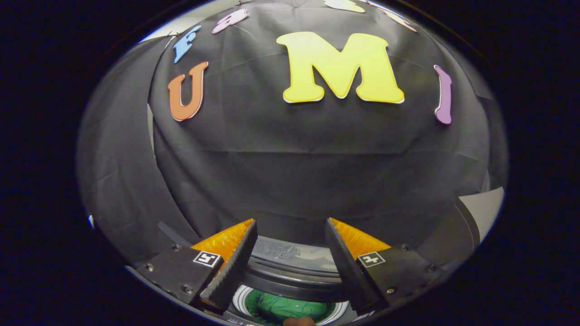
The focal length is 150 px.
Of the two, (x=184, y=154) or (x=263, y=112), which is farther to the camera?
(x=184, y=154)

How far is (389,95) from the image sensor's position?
300 mm

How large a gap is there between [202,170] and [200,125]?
24.4 centimetres

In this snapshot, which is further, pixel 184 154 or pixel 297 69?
pixel 184 154

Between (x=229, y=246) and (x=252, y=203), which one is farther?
(x=252, y=203)

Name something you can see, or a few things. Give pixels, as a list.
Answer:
- washing machine (290,271)

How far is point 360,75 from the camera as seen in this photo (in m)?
0.30

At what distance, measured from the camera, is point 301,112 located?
1.299 feet

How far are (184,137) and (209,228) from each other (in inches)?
26.21

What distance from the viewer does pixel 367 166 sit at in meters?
0.42

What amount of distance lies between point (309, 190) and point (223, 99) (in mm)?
493

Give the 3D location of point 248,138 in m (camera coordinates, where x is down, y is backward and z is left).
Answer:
(-0.100, -0.472, 0.153)

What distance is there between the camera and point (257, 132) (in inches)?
17.94

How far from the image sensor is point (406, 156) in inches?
14.31

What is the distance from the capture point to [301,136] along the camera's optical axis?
427 millimetres

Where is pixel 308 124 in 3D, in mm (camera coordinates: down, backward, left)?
(-132, -406, -42)

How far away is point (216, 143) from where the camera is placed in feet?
1.68

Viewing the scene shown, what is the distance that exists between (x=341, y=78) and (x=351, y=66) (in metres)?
0.06
